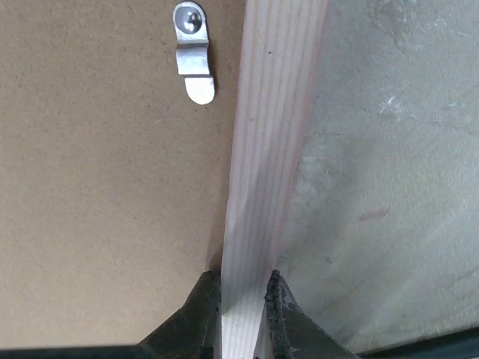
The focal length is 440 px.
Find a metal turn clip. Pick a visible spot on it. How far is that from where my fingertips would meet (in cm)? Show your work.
Where the fingertips would meet: pixel (246, 288), depth ≈ 14.8 cm
Metal turn clip: pixel (189, 15), depth ≈ 14.9 cm
Ahead = object depth - fingertip depth = 14.9 - 14.8 = 0.1 cm
Right of the fingertips ≈ -2.0 cm
Down from the fingertips ≈ -9.3 cm
Straight-line distance = √(ahead² + right² + down²) = √(0.1² + (-2.0)² + (-9.3)²) = 9.5 cm
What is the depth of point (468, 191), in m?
0.19
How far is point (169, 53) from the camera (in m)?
0.16
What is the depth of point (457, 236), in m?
0.21
